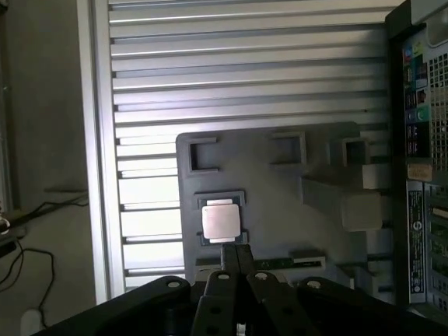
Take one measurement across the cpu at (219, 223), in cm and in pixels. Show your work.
Real span: about 4.2 cm
Opposite edges: (202, 225), (240, 222)
Span in pixels = sqrt((240 - 202)^2 + (225 - 222)^2) = 38 px
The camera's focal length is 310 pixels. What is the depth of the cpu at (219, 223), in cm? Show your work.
Distance from the camera = focal length * real span / span in pixels = 310 * 4.2 / 38 = 34.3 cm
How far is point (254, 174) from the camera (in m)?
0.355
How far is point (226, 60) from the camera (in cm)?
36.0
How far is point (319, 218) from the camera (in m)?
0.356
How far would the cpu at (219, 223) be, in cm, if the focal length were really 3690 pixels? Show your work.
Distance from the camera = focal length * real span / span in pixels = 3690 * 4.2 / 38 = 407.8 cm
